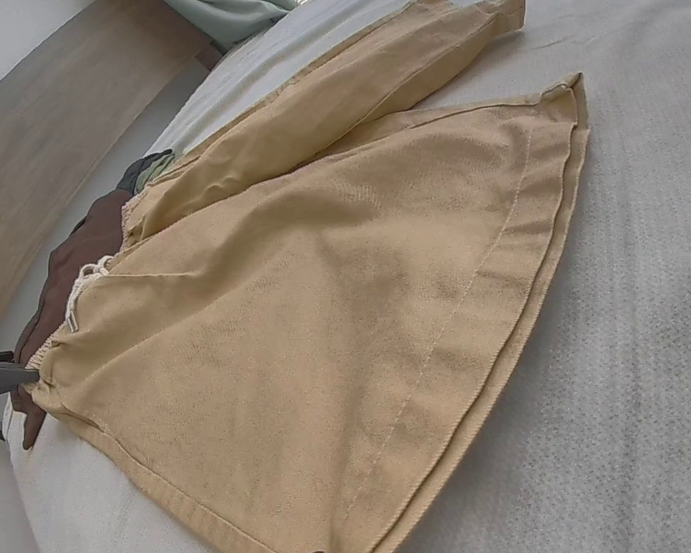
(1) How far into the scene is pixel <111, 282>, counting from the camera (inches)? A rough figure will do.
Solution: 12 in
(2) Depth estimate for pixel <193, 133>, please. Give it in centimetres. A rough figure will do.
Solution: 65 cm
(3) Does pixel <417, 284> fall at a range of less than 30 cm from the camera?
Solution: yes
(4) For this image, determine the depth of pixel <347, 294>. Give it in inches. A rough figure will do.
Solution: 6 in
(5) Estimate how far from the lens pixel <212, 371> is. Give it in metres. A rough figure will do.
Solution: 0.19 m
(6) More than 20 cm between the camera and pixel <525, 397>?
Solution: no
